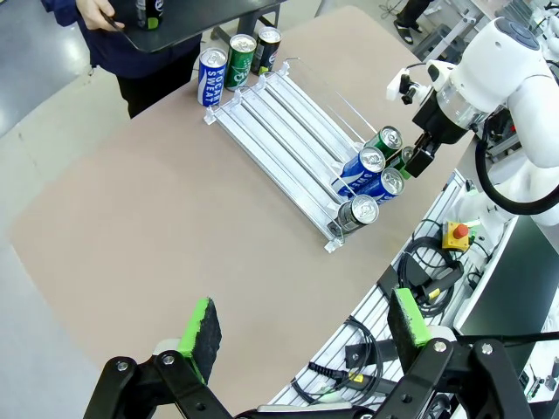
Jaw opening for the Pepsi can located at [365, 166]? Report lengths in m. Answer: I'd estimate 0.050 metres.
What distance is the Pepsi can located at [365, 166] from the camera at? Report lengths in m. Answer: Somewhere near 0.530 metres.
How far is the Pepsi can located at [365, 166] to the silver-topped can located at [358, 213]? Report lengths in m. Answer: Estimated: 0.084 metres.
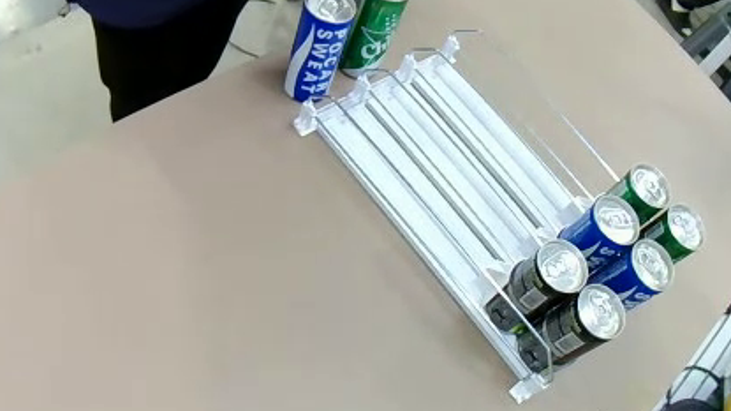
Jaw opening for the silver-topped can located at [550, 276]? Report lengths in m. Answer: I'd estimate 0.048 metres.
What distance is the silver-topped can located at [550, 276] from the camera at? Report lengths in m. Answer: Somewhere near 0.540 metres.
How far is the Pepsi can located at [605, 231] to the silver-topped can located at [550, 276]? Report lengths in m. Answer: Estimated: 0.072 metres.
